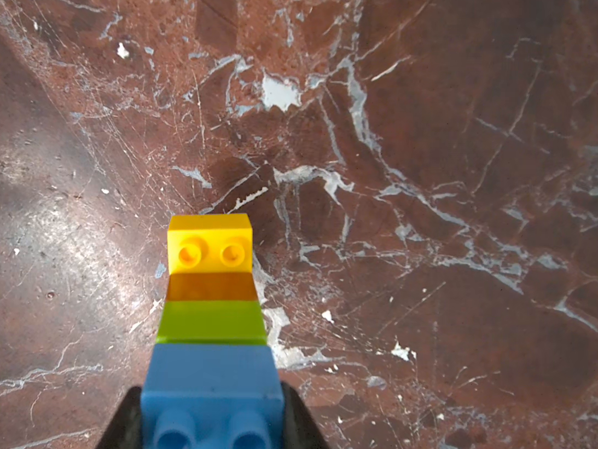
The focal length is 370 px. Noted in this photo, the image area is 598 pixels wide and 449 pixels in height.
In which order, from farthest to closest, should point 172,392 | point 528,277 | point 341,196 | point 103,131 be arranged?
point 528,277
point 341,196
point 103,131
point 172,392

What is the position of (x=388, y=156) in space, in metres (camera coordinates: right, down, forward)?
(0.043, -0.033, 0.204)

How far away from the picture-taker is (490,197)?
22.5 centimetres

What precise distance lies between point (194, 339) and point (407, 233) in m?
0.145

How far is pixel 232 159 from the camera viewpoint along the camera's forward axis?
0.185 metres

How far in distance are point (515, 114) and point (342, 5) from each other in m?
0.103

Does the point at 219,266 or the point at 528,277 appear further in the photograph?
the point at 528,277

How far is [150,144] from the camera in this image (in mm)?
172

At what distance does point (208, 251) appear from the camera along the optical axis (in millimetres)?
136

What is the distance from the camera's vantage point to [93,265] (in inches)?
7.20

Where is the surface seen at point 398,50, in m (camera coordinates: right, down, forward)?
(0.046, -0.079, 0.189)

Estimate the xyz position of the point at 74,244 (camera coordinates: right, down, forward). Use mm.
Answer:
(-119, 11, 177)

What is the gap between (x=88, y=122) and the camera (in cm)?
16.1

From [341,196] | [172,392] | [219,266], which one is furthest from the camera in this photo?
[341,196]

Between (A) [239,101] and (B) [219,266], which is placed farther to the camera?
(A) [239,101]

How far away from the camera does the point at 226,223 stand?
0.464ft

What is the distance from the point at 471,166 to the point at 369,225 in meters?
0.058

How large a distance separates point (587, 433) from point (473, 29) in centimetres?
24.6

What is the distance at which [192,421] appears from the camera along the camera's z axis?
81mm

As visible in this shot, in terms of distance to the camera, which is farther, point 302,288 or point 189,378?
point 302,288

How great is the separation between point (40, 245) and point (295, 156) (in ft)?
0.466

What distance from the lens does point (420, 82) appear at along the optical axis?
197mm

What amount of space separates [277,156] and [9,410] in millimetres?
211
